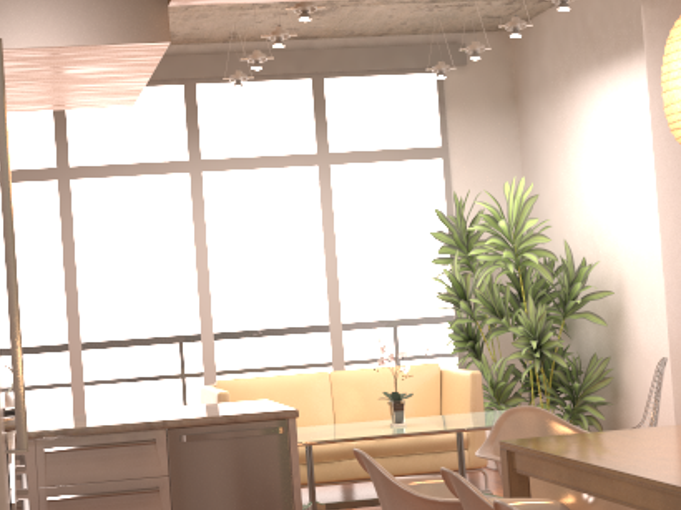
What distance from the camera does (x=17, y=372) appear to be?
10.0ft

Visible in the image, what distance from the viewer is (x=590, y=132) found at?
10.5 m

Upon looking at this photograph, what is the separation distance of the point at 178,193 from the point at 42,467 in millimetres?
5478

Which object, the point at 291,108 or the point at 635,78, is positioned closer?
the point at 635,78

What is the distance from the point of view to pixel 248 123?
37.6ft

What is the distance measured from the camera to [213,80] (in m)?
11.4

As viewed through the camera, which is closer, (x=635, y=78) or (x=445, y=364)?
(x=635, y=78)

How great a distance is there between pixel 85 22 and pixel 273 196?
187 inches

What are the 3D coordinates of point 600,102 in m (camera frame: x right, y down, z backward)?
(1.80, -1.06, -10.32)

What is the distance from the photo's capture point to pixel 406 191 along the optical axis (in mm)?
11705

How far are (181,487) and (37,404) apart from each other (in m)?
5.15

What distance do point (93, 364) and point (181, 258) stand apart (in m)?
1.06

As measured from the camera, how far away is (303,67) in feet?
37.8

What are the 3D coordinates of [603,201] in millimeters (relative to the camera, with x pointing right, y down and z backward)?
(1830, -372, -10380)

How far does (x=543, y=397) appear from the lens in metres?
11.8

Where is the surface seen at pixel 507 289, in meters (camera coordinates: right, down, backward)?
(1.16, 0.24, -10.34)

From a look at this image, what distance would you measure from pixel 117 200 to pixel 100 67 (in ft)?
12.5

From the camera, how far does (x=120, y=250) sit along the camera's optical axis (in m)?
11.2

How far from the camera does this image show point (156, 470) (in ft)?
20.0

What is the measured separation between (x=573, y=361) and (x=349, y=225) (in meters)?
2.19
